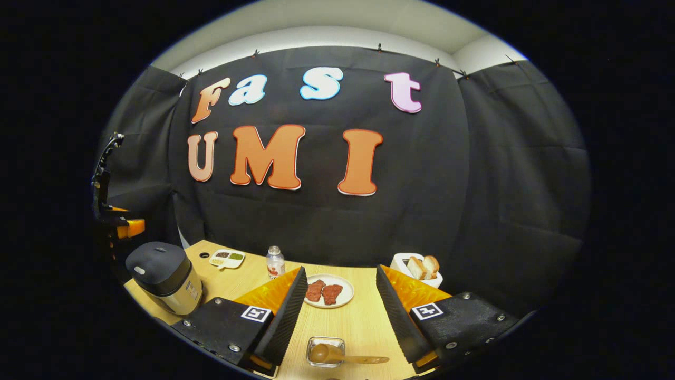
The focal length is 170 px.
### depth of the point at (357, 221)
It's roughly 70.3 cm from the lens.

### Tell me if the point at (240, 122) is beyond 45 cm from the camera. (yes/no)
yes

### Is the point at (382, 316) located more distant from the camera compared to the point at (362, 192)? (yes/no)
no

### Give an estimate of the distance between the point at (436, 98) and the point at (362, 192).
Roughly 69.3 cm.

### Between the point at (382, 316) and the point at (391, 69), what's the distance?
118.6 cm

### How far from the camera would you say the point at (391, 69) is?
About 61.5 cm from the camera.

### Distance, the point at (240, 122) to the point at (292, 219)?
Straight line: 58.6 cm.

